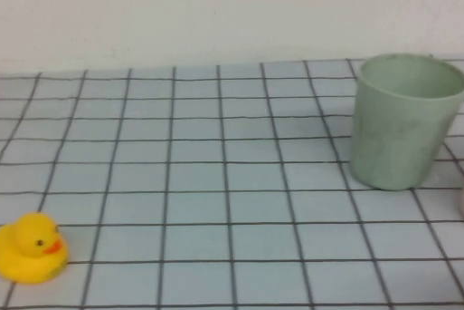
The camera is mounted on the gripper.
the pale green cup span - 0.099 m
distance from camera to the pale green cup - 0.357 m
